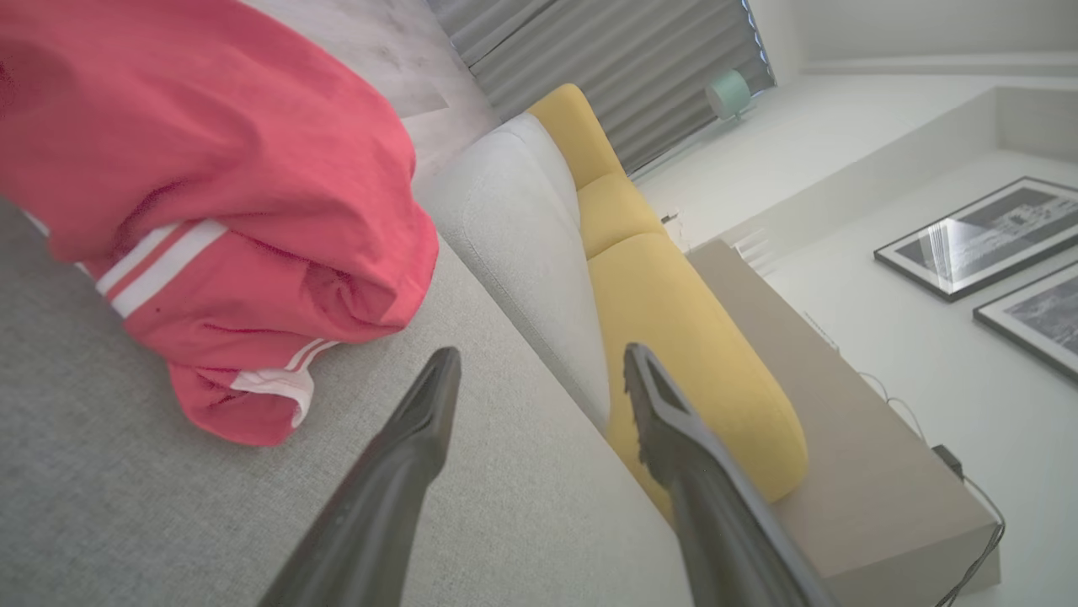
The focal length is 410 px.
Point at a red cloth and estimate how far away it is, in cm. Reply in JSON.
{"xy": [207, 157], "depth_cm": 14.5}
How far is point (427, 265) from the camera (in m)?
0.276
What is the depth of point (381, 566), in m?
0.063
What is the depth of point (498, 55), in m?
3.057
